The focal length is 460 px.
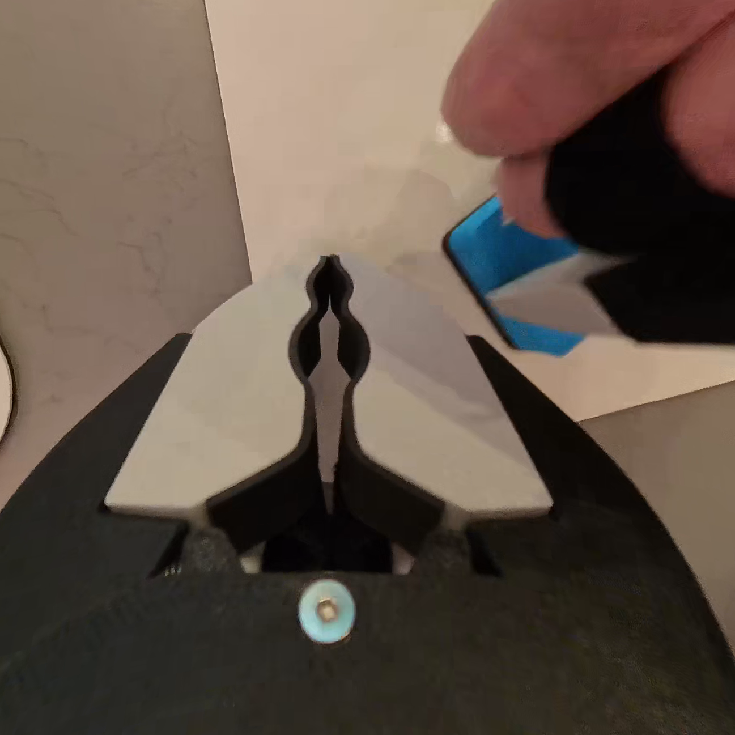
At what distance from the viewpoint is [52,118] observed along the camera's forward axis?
11.3 centimetres

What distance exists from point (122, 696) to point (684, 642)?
0.193ft

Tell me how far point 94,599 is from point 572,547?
2.32 inches

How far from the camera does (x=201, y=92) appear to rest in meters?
0.124

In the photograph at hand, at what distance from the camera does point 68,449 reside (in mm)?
70

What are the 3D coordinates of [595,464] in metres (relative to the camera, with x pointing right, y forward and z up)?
(0.034, 0.076, -0.013)

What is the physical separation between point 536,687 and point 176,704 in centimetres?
3.4

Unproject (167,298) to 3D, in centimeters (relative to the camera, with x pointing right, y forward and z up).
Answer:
(-6.1, 13.1, 2.2)

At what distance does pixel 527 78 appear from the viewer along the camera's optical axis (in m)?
0.060

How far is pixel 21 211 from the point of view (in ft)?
0.376

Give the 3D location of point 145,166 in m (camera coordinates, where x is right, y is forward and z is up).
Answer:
(-0.066, 0.123, 0.061)

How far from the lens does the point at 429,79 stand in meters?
0.144

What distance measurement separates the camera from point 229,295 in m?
0.136

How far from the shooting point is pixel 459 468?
73 millimetres

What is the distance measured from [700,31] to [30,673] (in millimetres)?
98

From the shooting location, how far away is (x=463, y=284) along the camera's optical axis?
0.522 ft
